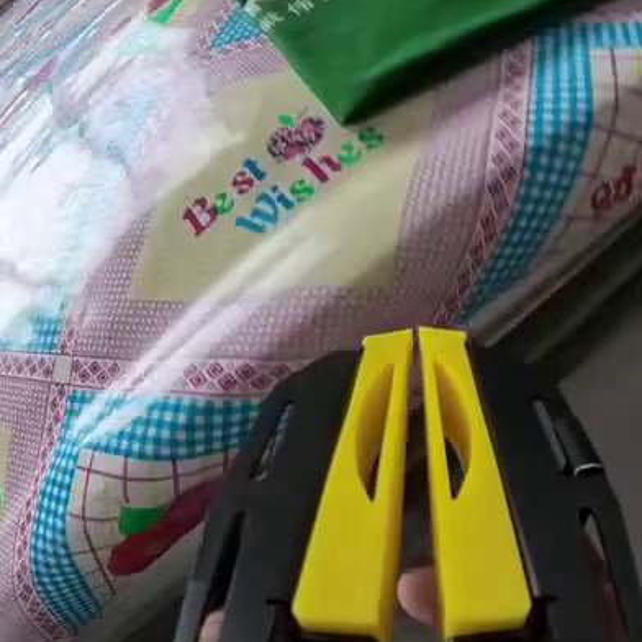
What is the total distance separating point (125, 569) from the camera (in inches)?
12.47

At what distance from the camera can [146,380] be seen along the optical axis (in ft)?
1.031

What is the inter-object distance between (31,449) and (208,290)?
0.728 ft

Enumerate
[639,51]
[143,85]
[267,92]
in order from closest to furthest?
1. [639,51]
2. [267,92]
3. [143,85]

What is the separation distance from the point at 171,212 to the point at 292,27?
0.192m

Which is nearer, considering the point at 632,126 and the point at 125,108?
the point at 632,126

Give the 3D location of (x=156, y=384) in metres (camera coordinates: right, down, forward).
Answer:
(-0.113, 0.041, 0.308)

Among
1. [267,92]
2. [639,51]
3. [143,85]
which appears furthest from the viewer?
[143,85]

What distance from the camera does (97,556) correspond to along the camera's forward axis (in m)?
0.309

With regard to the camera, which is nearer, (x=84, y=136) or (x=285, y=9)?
(x=285, y=9)

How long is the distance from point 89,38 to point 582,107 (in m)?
0.816

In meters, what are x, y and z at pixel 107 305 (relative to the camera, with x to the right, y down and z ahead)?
(-0.174, -0.014, 0.361)

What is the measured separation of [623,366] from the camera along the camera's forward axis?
3.034 ft

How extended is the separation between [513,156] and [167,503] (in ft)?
1.067

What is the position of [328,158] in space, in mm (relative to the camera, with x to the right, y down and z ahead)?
(2, -118, 327)

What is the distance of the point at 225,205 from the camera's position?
1.135 ft

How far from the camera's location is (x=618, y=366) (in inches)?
36.56

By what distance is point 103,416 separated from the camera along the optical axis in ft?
1.066

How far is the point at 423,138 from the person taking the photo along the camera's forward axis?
0.301 metres

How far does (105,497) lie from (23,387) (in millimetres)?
155

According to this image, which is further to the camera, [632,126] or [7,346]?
[7,346]

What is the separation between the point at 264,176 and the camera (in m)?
0.342

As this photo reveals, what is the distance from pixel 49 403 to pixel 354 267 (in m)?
0.284
